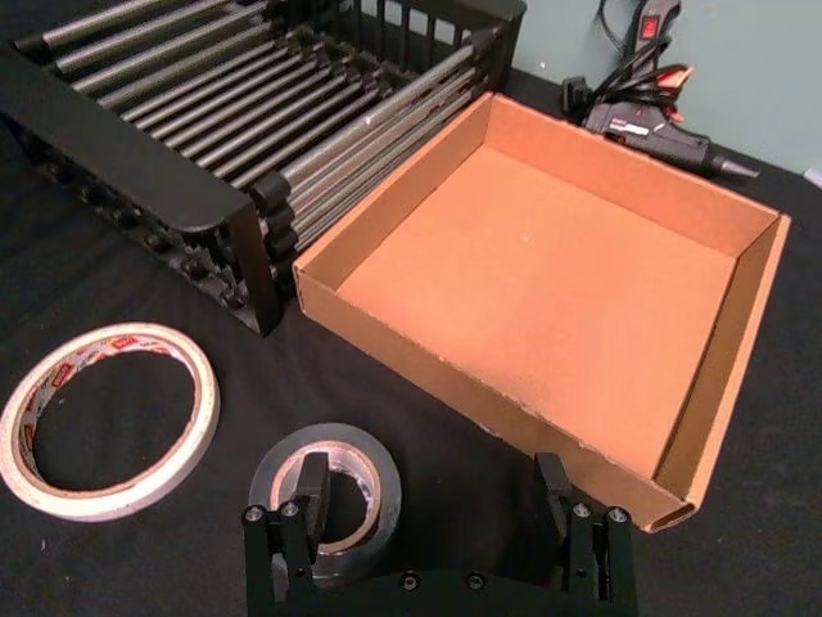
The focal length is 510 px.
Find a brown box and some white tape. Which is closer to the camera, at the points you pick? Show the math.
Brown box: at (567, 286), depth ≈ 30.0 cm
White tape: at (121, 500), depth ≈ 20.4 cm
Comparison: 20.4 < 30.0
Closer to the camera: white tape
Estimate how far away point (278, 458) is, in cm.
20.6
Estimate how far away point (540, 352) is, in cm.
27.1
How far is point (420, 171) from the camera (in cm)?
31.0
